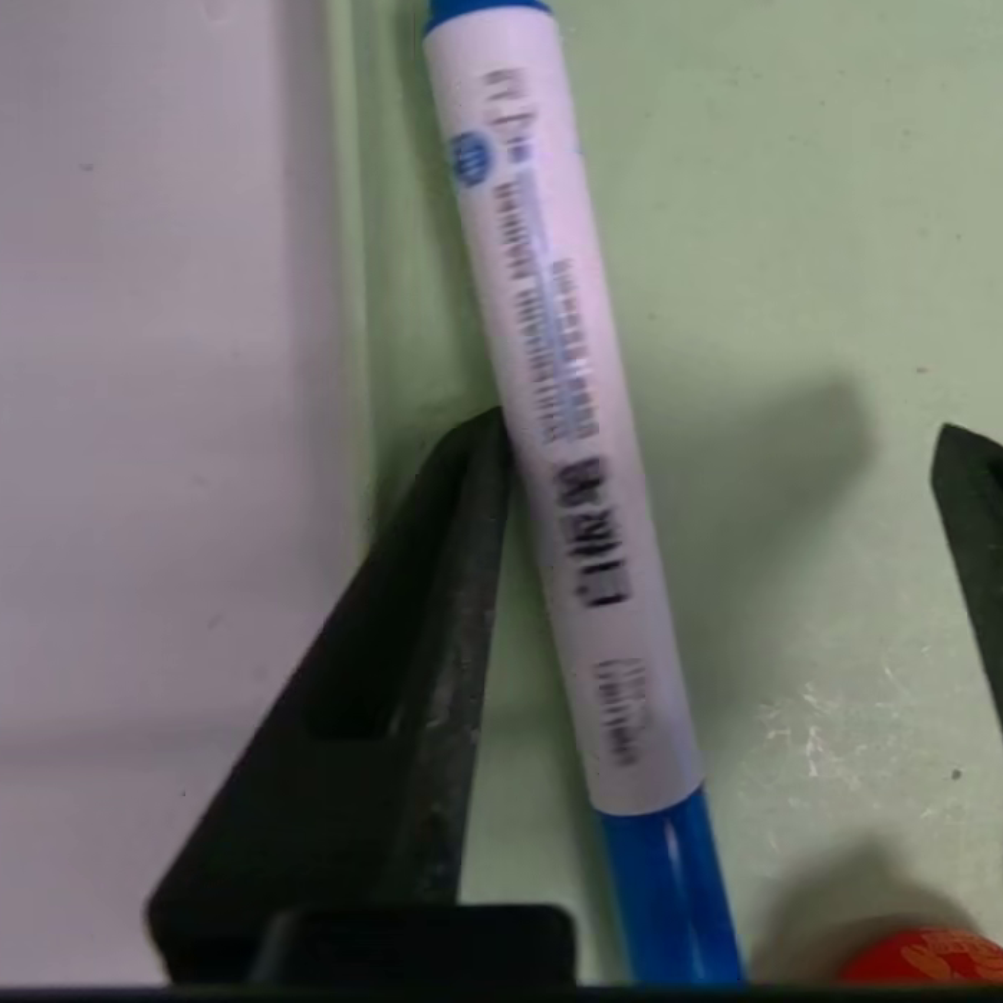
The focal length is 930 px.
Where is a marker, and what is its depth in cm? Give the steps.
Location: (495, 42)
Edges: (526, 488), (640, 465)
Apparent span = √((640 − 526)² + (488 − 465)²) = 116 px
True span ≈ 1.3 cm
Distance from the camera = focal length × true span / apparent span = 930 × 1.3 / 116 = 10.4 cm
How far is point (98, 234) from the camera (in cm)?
10.3
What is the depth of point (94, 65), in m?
0.10
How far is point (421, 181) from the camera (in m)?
0.11
